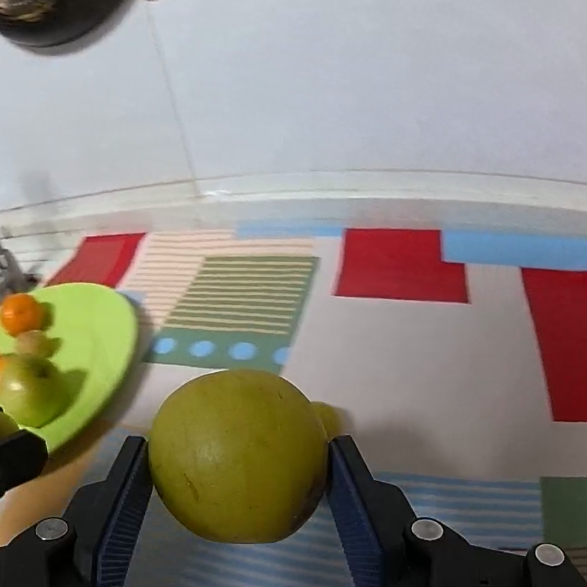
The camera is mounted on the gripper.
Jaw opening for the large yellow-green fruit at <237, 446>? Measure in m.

0.05

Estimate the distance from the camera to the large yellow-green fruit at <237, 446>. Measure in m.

0.10

